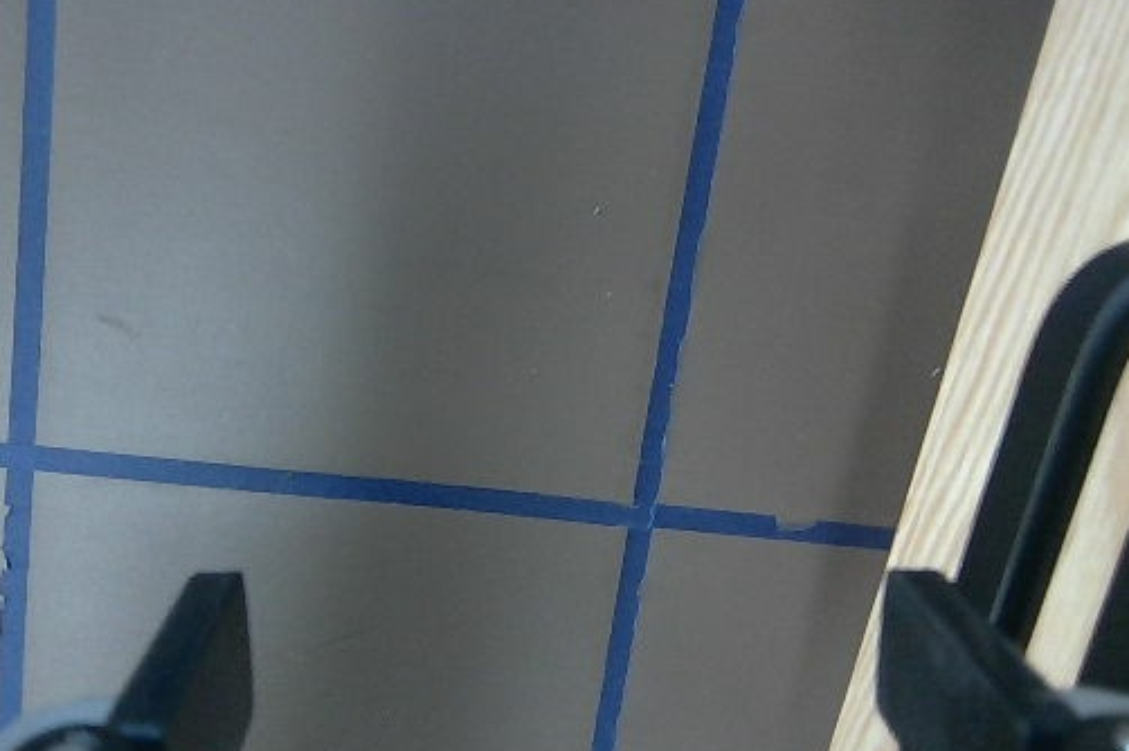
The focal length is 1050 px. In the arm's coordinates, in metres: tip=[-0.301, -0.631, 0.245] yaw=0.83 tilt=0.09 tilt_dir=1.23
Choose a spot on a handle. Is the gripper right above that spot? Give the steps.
Handle: at (1076, 392)
Spot straight below the gripper: (477, 336)
Gap right in the picture ≈ 0.081 m
Gap up in the picture ≈ 0.028 m, ignoring height (the point only appears below the landing spot because of the viewpoint)
Picture right, in the arm's axes = (cos(yaw), sin(yaw)) = (cos(0.83), sin(0.83)) = (0.675, 0.738)
Picture up, in the arm's axes = (-sin(yaw), cos(yaw)) = (-0.738, 0.675)
Move = gap right × picture right + gap up × picture up = 0.081 × (0.675, 0.738) + 0.028 × (-0.738, 0.675) = (0.034, 0.079) m
Goal = tip + move = (-0.301, -0.631) + (0.034, 0.079) = (-0.267, -0.552) m
Length of the move = √(0.034² + 0.079²) = 0.086 m
Lined up (within 0.02 m)? 0.086 ≥ 0.02, so no
